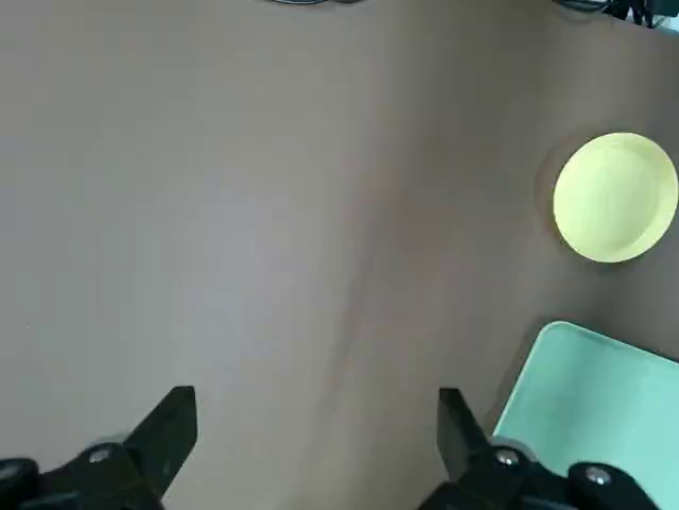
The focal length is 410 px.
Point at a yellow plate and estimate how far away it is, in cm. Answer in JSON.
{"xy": [616, 191], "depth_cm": 60.6}
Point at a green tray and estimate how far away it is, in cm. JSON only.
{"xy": [592, 397], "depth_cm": 65.2}
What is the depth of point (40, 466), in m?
0.623
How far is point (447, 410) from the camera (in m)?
0.124
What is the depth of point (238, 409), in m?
0.626
